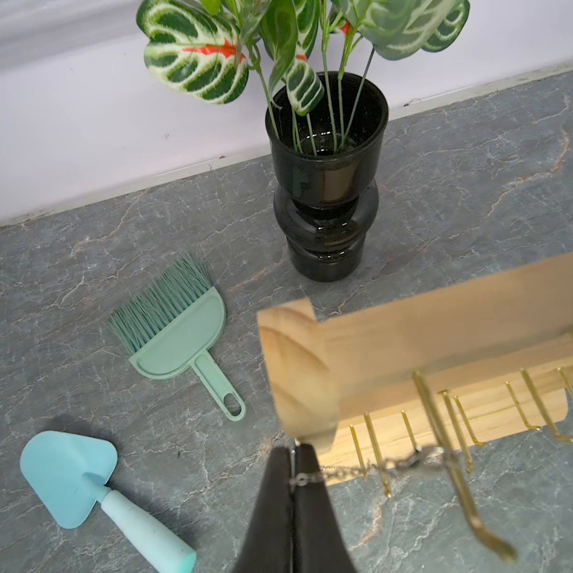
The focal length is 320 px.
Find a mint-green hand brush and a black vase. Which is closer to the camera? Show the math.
Mint-green hand brush: at (166, 327), depth ≈ 37.3 cm
Black vase: at (325, 197), depth ≈ 26.1 cm
Depths: 26.1 < 37.3
Closer to the camera: black vase
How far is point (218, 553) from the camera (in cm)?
28.5
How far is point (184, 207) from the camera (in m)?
0.459
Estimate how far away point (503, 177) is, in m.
0.416
